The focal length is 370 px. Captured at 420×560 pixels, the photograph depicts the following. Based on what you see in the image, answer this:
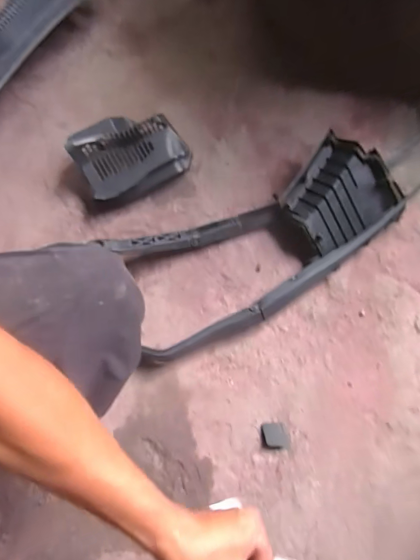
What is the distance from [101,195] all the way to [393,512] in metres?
0.669

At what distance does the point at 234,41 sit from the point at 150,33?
17.6 centimetres

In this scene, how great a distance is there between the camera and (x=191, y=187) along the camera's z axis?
683 mm

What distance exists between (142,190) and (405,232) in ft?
1.551

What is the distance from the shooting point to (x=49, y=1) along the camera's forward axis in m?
0.725

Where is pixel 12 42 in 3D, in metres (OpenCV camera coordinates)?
(-0.368, -0.443, 0.699)

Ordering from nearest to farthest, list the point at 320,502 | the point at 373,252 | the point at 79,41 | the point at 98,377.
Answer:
the point at 98,377 < the point at 320,502 < the point at 373,252 < the point at 79,41

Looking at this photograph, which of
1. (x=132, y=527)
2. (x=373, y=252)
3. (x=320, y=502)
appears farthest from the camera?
(x=373, y=252)

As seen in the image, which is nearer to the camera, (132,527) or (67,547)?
(132,527)

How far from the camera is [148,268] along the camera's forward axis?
25.92 inches

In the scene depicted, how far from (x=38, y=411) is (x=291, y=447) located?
411mm

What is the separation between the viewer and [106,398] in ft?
1.294

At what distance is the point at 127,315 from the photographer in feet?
1.321

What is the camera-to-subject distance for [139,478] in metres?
0.337

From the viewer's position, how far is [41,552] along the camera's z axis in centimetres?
54.8

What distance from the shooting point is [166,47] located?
0.773 meters

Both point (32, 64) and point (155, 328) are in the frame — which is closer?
point (155, 328)

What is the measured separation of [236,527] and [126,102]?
0.751m

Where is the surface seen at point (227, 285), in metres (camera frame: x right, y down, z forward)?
(0.031, 0.010, 0.642)

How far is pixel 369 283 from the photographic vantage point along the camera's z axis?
63.0 cm

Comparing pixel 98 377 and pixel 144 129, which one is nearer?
pixel 98 377

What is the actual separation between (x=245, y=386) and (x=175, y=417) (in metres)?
0.120

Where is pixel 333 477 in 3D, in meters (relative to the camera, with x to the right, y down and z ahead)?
(0.184, 0.294, 0.556)
